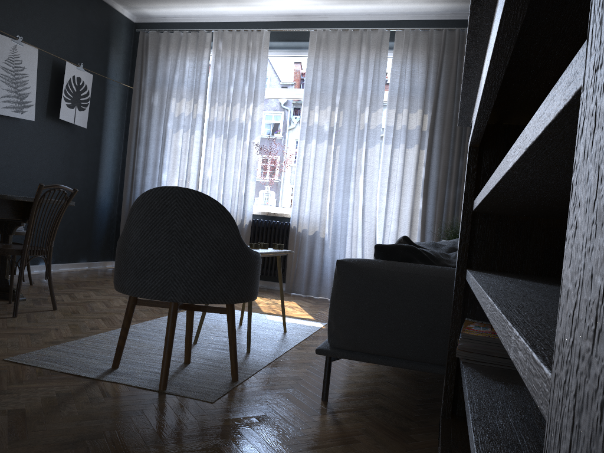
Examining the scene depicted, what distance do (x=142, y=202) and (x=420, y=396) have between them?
1.46 metres

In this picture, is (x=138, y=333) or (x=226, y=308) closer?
(x=226, y=308)

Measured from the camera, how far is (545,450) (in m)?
0.21

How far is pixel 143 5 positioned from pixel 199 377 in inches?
195

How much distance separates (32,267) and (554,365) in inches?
219

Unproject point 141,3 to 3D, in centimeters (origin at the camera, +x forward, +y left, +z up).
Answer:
(581, 178, 256)

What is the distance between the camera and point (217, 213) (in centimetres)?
207

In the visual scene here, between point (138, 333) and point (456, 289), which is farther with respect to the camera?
point (138, 333)

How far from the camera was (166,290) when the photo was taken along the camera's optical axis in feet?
6.78

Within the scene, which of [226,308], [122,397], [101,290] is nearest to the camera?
[122,397]

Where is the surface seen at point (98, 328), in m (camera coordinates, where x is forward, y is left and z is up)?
(3.05, 1.19, -0.54)

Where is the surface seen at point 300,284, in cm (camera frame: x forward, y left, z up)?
(549, 2, -52)

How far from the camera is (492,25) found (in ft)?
3.25

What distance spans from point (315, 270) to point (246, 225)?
902 mm

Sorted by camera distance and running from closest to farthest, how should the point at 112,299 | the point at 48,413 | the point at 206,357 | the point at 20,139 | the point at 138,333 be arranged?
1. the point at 48,413
2. the point at 206,357
3. the point at 138,333
4. the point at 112,299
5. the point at 20,139

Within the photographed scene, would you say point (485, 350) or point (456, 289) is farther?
point (456, 289)

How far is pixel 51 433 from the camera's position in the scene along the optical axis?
5.21 ft

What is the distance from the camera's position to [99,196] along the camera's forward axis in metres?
5.95

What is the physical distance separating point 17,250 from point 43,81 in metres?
2.51

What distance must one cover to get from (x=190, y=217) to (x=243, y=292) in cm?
40

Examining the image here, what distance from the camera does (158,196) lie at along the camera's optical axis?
6.64ft

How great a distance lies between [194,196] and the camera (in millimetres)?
2020

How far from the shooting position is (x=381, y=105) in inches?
209
